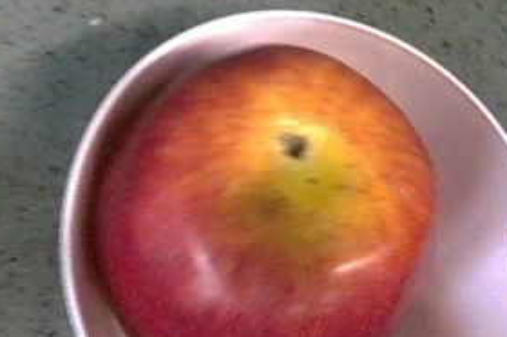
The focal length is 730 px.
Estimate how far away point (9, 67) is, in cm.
22.4
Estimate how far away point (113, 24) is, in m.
0.236
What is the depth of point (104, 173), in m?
0.170
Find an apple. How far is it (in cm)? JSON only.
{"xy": [265, 203], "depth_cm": 14.1}
